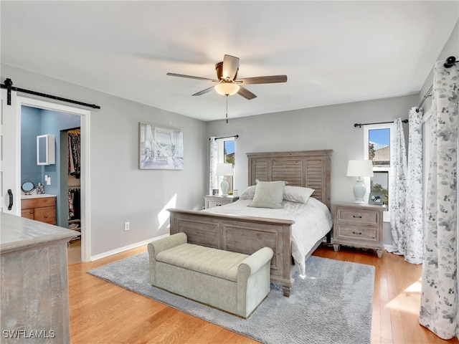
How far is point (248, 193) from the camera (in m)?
4.53
